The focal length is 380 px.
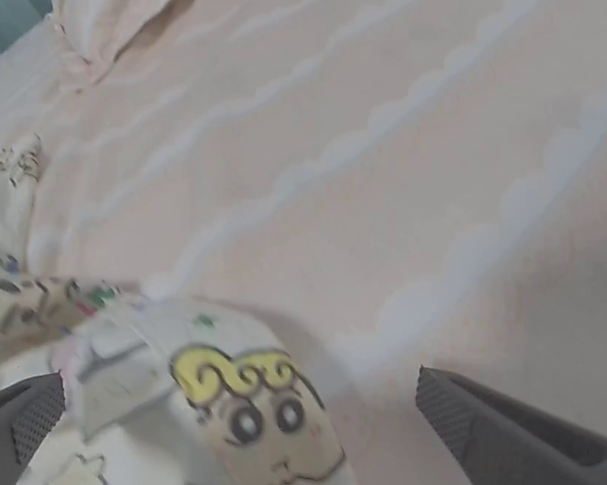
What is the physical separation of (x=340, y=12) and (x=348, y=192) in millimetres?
163

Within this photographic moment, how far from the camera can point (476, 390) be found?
8.1cm

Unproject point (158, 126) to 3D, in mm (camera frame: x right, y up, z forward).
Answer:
(-95, 76, 230)

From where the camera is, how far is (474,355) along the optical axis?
0.358 feet

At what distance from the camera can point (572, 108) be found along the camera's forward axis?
142mm

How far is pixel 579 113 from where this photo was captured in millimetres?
139

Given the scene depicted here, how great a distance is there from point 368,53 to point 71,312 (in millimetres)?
204

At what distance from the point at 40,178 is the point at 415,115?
251 millimetres

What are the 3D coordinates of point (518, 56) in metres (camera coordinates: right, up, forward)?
(0.112, 0.088, 0.168)

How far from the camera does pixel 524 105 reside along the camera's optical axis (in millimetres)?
152

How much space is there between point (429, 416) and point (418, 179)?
0.292 ft

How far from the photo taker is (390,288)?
0.129 m

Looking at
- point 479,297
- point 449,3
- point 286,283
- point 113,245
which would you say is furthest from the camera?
point 449,3

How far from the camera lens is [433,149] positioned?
15.6 centimetres

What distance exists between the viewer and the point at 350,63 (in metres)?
0.205

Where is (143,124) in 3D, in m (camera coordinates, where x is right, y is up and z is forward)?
(-0.110, 0.081, 0.239)

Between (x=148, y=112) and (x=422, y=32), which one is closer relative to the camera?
(x=422, y=32)

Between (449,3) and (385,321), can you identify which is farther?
(449,3)

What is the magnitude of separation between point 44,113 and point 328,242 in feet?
1.090

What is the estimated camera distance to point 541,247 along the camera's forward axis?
119mm

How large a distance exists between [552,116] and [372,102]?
0.083 metres

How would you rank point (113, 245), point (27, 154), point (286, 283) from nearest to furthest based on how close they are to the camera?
point (286, 283) → point (113, 245) → point (27, 154)

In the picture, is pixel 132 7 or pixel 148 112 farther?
pixel 132 7
